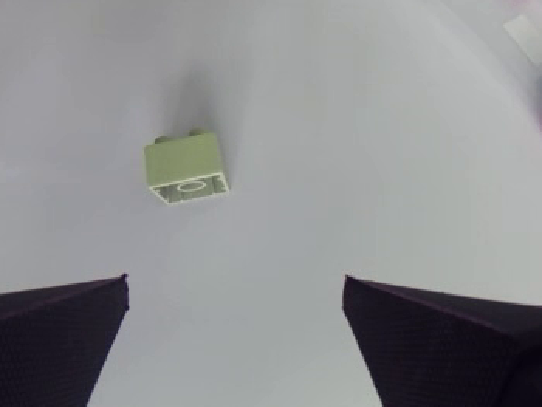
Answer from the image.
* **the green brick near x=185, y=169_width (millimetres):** 33
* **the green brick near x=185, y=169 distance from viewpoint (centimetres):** 14.4
